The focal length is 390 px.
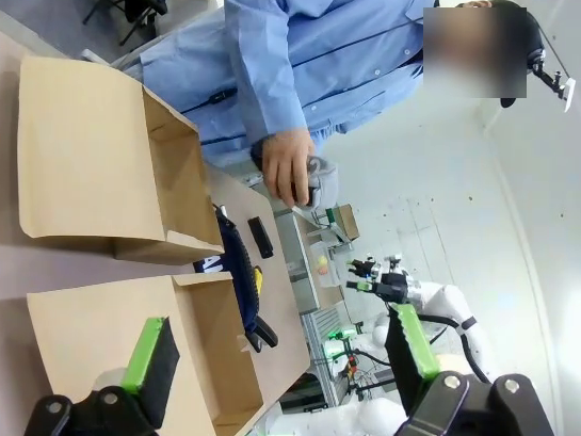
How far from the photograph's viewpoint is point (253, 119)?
591 mm

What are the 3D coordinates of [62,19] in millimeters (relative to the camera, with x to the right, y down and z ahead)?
(-1160, -1017, 1551)

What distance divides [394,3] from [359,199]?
120.88 inches

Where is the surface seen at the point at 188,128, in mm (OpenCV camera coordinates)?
(-176, -154, 638)

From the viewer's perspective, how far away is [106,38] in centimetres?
193.2

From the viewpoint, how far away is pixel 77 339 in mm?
304

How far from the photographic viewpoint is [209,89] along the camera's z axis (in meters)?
0.71

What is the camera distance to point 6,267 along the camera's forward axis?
0.30 metres

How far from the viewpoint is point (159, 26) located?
102.51 inches

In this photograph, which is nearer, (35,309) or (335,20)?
(35,309)

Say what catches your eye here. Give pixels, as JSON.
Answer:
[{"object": "boxes", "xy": [132, 336]}]

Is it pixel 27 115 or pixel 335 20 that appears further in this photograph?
pixel 335 20

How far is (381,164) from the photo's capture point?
3691mm

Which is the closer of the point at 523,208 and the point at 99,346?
the point at 99,346

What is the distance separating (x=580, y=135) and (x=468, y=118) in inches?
62.02

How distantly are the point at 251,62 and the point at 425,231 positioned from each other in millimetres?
3219

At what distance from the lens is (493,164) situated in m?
3.43

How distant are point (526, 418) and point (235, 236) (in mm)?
691
